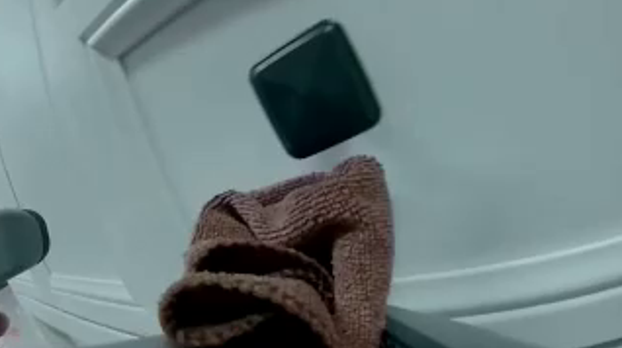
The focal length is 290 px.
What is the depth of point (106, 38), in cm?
10.5
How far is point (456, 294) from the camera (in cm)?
9.7
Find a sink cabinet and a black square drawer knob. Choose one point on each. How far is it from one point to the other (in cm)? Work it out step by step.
Sink cabinet: pixel (505, 61), depth ≈ 7.5 cm
Black square drawer knob: pixel (315, 88), depth ≈ 7.5 cm
Offset in the image plane ≈ 5.4 cm
Depth offset = 7.5 − 7.5 = 0.0 cm
Distance = √(offset in the image plane² + depth offset²) = √(5.4² + 0.0²) = 5.4 cm
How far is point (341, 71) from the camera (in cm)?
7.2
